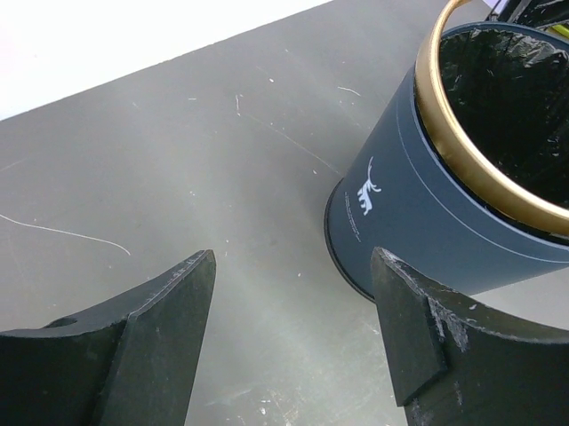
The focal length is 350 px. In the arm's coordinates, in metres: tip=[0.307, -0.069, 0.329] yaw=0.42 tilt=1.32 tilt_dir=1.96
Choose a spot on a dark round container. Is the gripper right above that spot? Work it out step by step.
Dark round container: pixel (400, 201)
Spot straight below the gripper: (265, 336)
Offset right in the image ≈ 0.098 m
Offset up in the image ≈ 0.081 m
Image right, in the arm's axes = (cos(yaw), sin(yaw)) = (cos(0.42), sin(0.42)) = (0.913, 0.408)
Image up, in the arm's axes = (-sin(yaw), cos(yaw)) = (-0.408, 0.913)
Move = offset right · image right + offset up · image up = 0.098 · (0.913, 0.408) + 0.081 · (-0.408, 0.913) = (0.056, 0.114) m
New position = tip + move = (0.307, -0.069) + (0.056, 0.114) = (0.363, 0.045) m
Distance to move = √(0.056² + 0.114²) = 0.127 m
Lined up (within 0.02 m)? 0.127 ≥ 0.02, so no
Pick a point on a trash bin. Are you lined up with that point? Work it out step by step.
Trash bin: pixel (455, 185)
Spot straight below the gripper: (265, 336)
Offset right in the image ≈ 0.113 m
Offset up in the image ≈ 0.068 m
Image right, in the arm's axes = (cos(yaw), sin(yaw)) = (cos(0.42), sin(0.42)) = (0.913, 0.408)
Image up, in the arm's axes = (-sin(yaw), cos(yaw)) = (-0.408, 0.913)
Move = offset right · image right + offset up · image up = 0.113 · (0.913, 0.408) + 0.068 · (-0.408, 0.913) = (0.075, 0.108) m
New position = tip + move = (0.307, -0.069) + (0.075, 0.108) = (0.382, 0.039) m
Distance to move = √(0.075² + 0.108²) = 0.131 m
Lined up (within 0.02 m)? 0.131 ≥ 0.02, so no
